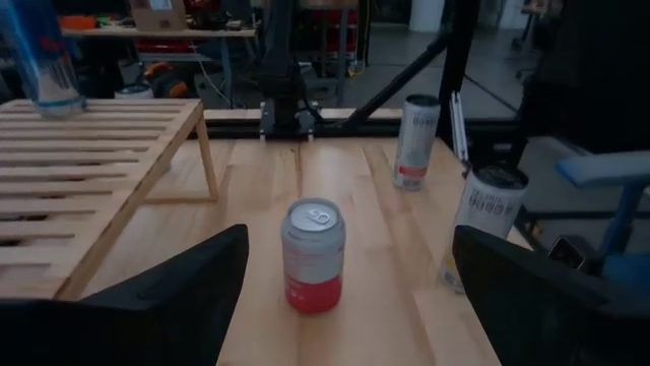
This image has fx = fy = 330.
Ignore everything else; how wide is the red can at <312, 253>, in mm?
Approx. 61 mm
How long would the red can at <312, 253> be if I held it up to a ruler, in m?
Approx. 0.13 m
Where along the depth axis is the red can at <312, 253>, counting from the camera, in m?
Approx. 0.31 m
